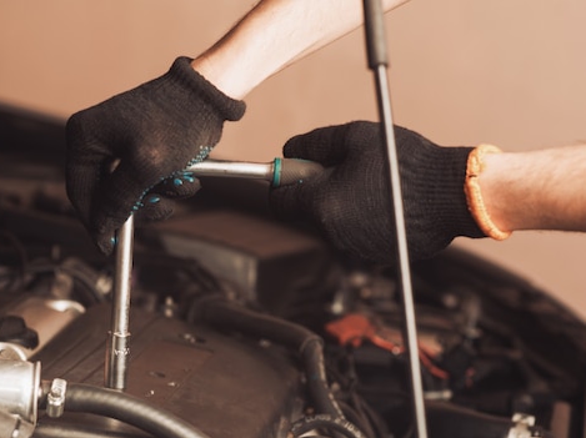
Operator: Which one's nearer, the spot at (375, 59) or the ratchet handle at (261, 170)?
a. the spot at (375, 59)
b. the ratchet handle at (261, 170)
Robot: a
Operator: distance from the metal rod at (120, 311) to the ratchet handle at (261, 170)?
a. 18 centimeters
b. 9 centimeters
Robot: a
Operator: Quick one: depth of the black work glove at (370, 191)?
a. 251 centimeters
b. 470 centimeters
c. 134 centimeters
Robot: c
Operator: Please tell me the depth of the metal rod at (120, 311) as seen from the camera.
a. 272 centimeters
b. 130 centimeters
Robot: b
